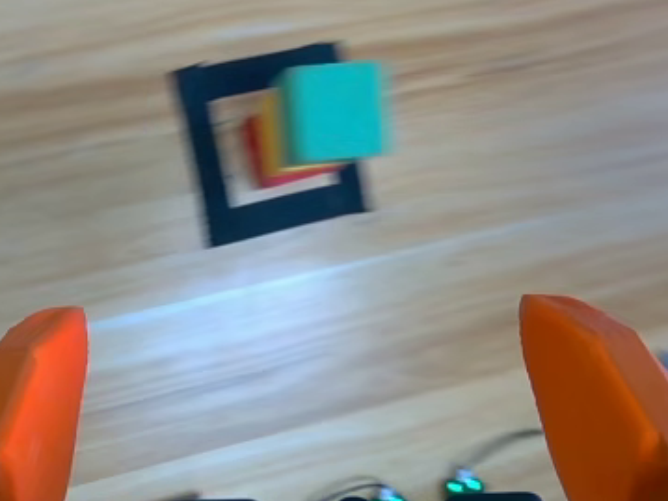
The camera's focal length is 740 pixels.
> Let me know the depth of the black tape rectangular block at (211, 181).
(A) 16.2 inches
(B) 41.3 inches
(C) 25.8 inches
(A)
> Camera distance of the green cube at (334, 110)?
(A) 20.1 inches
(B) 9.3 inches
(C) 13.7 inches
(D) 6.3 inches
(C)
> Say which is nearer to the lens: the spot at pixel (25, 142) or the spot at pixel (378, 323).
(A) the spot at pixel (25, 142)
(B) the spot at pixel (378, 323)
(A)
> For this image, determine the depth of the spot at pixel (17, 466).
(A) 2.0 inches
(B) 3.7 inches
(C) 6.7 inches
(B)
